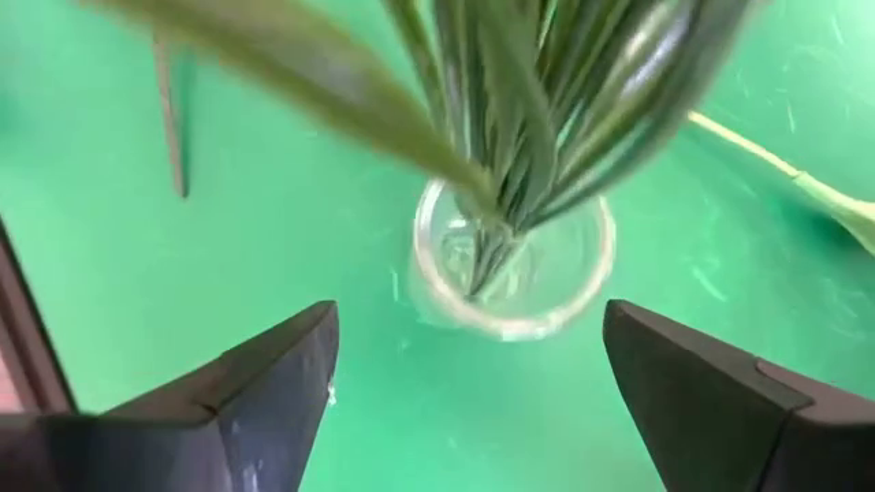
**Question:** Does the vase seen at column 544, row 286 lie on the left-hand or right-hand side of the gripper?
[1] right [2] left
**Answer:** 1

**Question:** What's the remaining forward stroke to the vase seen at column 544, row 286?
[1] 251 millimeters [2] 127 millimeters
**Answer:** 2

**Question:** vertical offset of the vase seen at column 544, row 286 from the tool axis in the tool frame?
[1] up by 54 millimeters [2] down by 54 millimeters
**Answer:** 2

